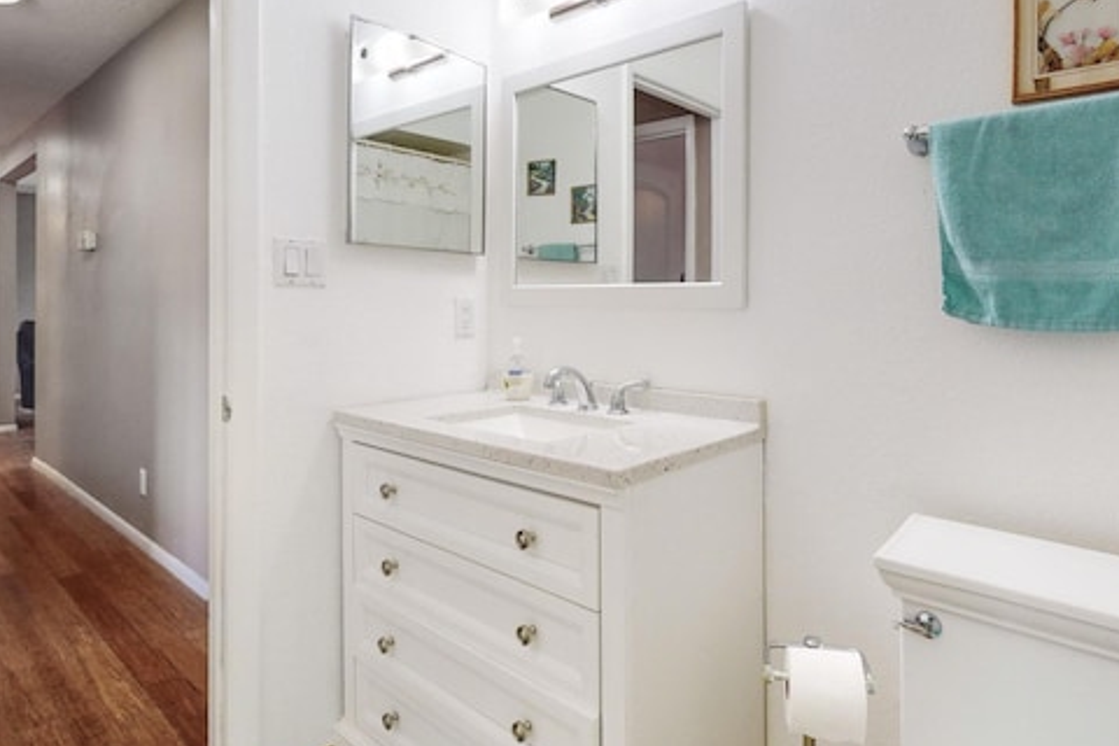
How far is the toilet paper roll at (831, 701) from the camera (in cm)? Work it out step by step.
Opposite edges: (828, 646), (828, 742)
Physical span ≈ 14.2 cm
Span in the image = 742 - 646 = 96 px
Focal length ≈ 700 px
Distance = focal length × physical span / span in the image = 700 × 14.2 / 96 = 103.5 cm
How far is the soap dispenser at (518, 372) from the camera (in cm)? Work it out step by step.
Opposite edges: (518, 336), (518, 400)
Physical span ≈ 17.5 cm
Span in the image = 400 - 336 = 64 px
Distance = focal length × physical span / span in the image = 700 × 17.5 / 64 = 191.4 cm
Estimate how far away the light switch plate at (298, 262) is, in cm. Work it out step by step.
Opposite edges: (272, 262), (324, 262)
Physical span ≈ 12.2 cm
Span in the image = 324 - 272 = 52 px
Distance = focal length × physical span / span in the image = 700 × 12.2 / 52 = 164.2 cm
